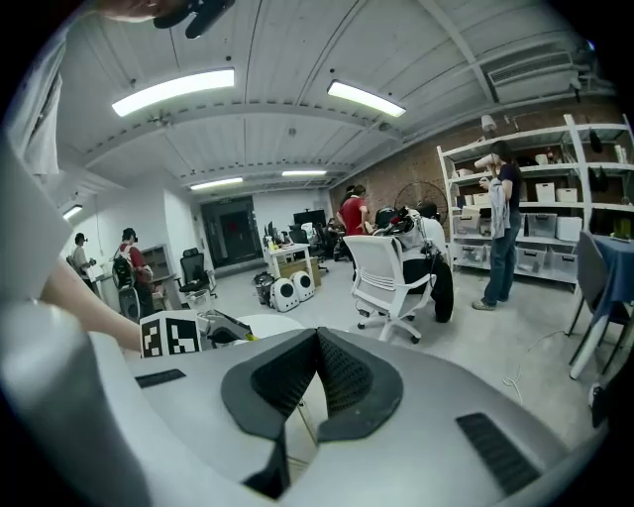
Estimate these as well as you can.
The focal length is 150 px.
Q: Compare the depth of the spot at pixel [398, 191] and the spot at pixel [243, 253]; which is closer to the camera?
A: The spot at pixel [398, 191] is closer.
Q: How far apart, point to point, are the spot at pixel [243, 253] and the spot at pixel [291, 217], in m?
A: ~2.07 metres
Q: In this picture, how far from the camera is the spot at pixel [291, 217], in m?
A: Approximately 5.07 metres.
Q: At what distance from the camera does the spot at pixel [189, 211] appear, in m?
A: I'd estimate 3.26 metres.
Q: How far is the spot at pixel [419, 346] from me, looking through this camera, in m?
A: Depth: 0.93 metres.
Q: Estimate the distance from the camera to the spot at pixel [431, 321]. Use m.
A: I'd say 1.14 metres.
Q: Measure the straight-line distance from the spot at pixel [419, 346] to the spot at pixel [398, 191]. Use m.
A: Around 3.31 metres.
